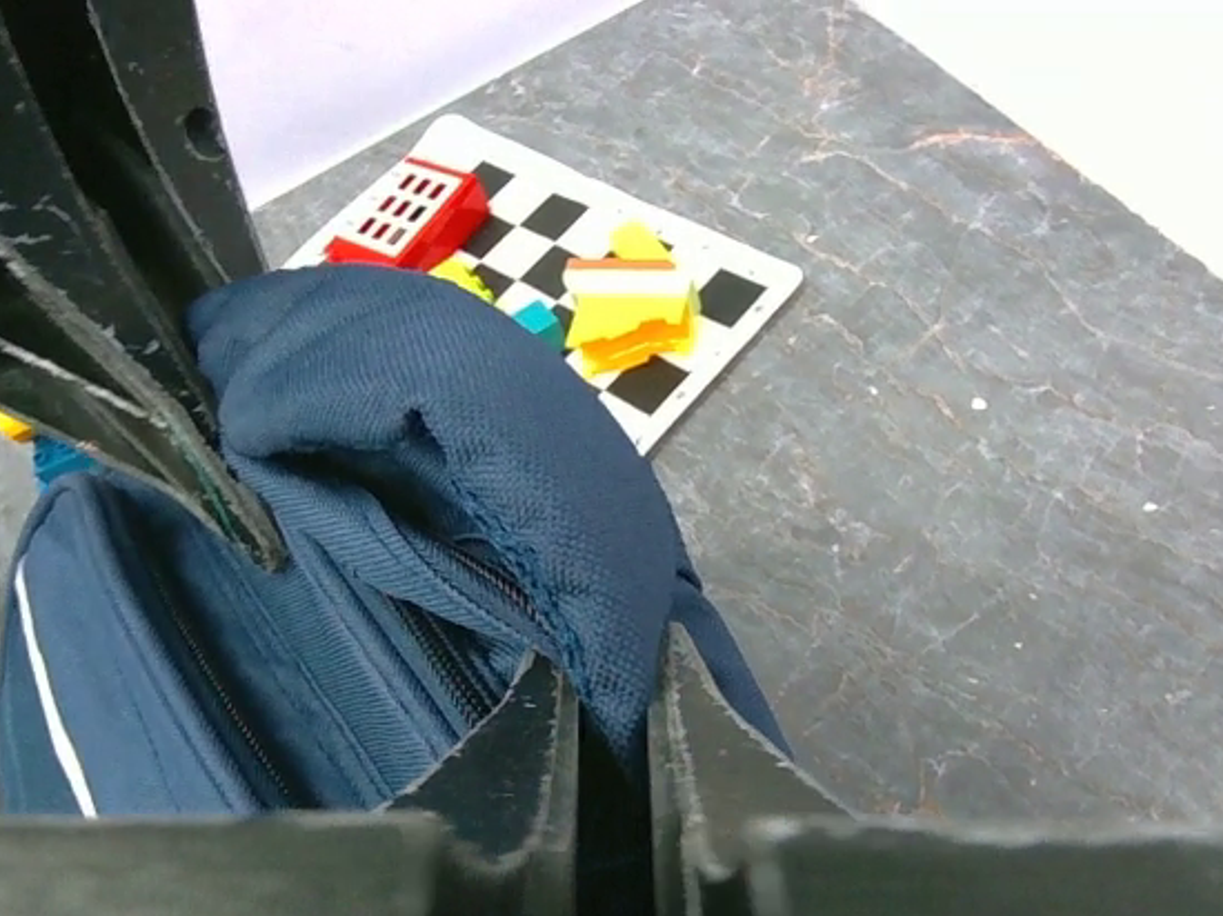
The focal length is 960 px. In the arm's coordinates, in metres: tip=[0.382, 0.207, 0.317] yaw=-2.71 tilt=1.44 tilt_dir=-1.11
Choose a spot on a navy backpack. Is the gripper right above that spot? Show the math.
Navy backpack: pixel (428, 441)
Spot straight below the gripper: (620, 640)
Gap right in the image: about -0.023 m
Gap up in the image: about 0.019 m
Image right, in the arm's axes = (cos(yaw), sin(yaw)) = (cos(-2.71), sin(-2.71)) = (-0.908, -0.418)
Image up, in the arm's axes = (-sin(yaw), cos(yaw)) = (0.418, -0.908)
Move = gap right * image right + gap up * image up = -0.023 * (-0.908, -0.418) + 0.019 * (0.418, -0.908) = (0.029, -0.008) m
Target = tip + move = (0.382, 0.207) + (0.029, -0.008) = (0.411, 0.199) m
Length of the move = sqrt(0.029^2 + (-0.008)^2) = 0.030 m
Lined up (within 0.02 m)? 0.030 >= 0.02, so no
